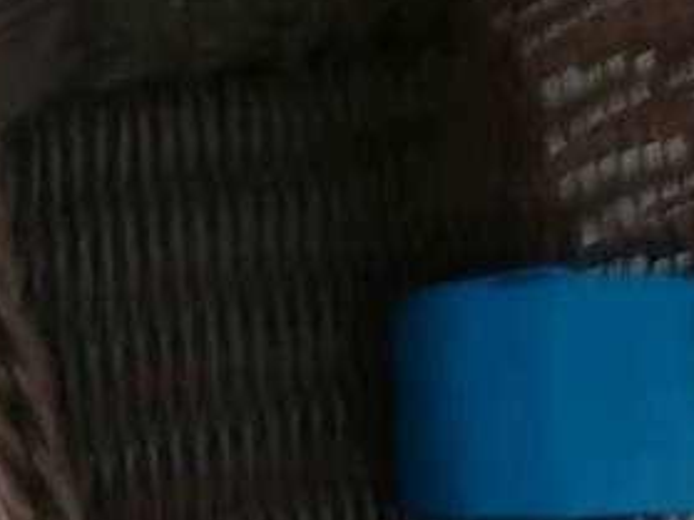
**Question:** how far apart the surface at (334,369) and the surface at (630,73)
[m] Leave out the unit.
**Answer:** 0.095

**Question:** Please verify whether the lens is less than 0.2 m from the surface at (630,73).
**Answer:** no

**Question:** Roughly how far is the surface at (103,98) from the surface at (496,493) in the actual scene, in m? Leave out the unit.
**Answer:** 0.119

